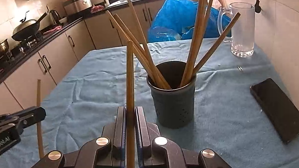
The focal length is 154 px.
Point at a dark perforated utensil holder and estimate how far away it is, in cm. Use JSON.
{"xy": [174, 103], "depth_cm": 22.4}
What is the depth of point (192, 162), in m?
0.063
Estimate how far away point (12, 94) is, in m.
0.838
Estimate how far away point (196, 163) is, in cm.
6.2
